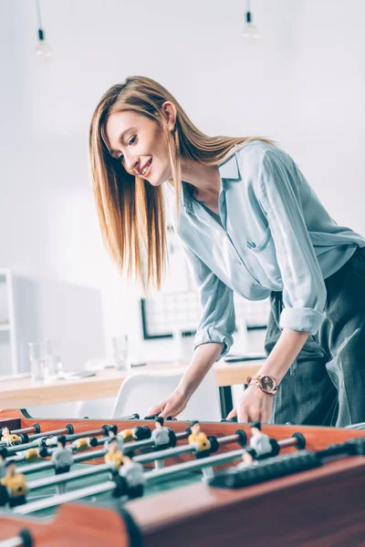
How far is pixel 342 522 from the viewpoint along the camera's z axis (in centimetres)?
71

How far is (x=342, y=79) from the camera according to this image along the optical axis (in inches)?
178

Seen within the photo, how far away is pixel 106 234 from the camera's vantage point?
5.65 feet

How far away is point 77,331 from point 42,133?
4.69ft

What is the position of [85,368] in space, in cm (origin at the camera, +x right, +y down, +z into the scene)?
(-54, 53, 374)

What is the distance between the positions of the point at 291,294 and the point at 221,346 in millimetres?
388

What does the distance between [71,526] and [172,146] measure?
1.07 m

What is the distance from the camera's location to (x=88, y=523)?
59 centimetres

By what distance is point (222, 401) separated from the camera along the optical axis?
3.36 meters

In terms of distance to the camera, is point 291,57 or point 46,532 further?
point 291,57

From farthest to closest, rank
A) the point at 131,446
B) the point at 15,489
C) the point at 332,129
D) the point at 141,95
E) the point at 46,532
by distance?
the point at 332,129, the point at 141,95, the point at 131,446, the point at 15,489, the point at 46,532

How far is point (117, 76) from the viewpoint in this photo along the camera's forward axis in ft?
15.6

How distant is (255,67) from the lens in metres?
4.73

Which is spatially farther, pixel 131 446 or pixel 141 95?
pixel 141 95

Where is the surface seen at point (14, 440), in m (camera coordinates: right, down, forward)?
(-0.32, 0.32, 1.26)

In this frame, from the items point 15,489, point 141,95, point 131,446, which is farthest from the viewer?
point 141,95

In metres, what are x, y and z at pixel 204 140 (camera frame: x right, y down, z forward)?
(0.05, -0.32, 1.61)

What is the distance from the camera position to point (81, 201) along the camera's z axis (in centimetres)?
474

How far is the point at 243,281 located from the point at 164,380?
0.85 metres

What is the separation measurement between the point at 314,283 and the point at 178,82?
3.72m

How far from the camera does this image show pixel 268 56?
15.5 ft

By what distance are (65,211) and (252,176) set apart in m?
3.47
